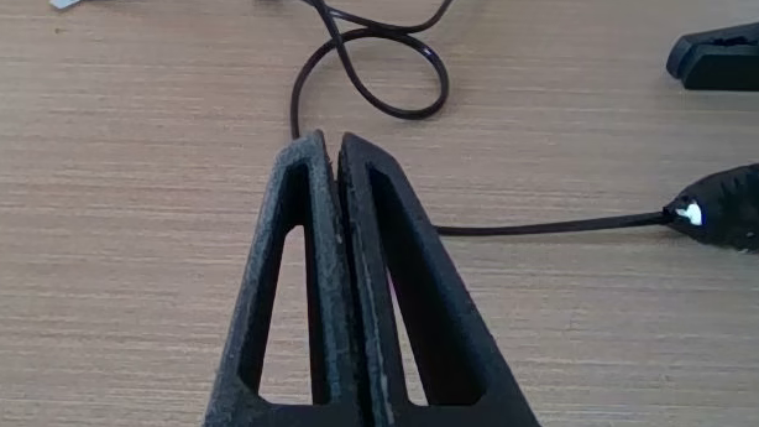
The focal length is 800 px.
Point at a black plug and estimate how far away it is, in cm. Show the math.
Position in the image: (738, 211)
Edge pixels: (729, 170), (751, 250)
Span in pixels = √((751 - 729)² + (250 - 170)²) = 83 px
Real span ≈ 3.2 cm
Distance = focal length · real span / span in pixels = 800 · 3.2 / 83 = 30.8 cm
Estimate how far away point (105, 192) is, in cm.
31.9
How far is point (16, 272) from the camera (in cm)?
29.2
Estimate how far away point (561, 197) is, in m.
0.32
